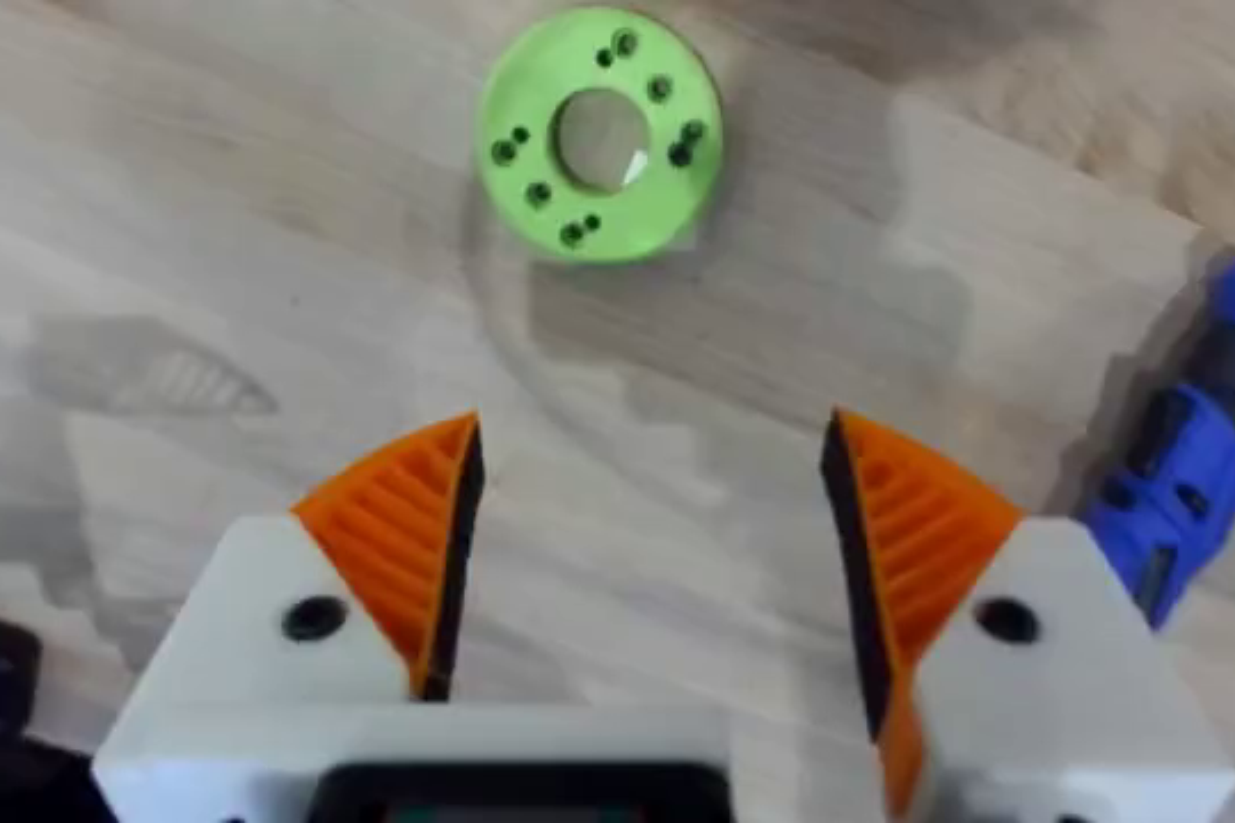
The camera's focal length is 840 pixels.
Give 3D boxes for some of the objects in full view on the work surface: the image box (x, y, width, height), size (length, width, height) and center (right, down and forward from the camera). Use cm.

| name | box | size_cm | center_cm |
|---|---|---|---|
| green round disc | [476, 7, 247, 256] | [8.5, 8.4, 2.1] | [-0.6, -9.9, 30.5] |

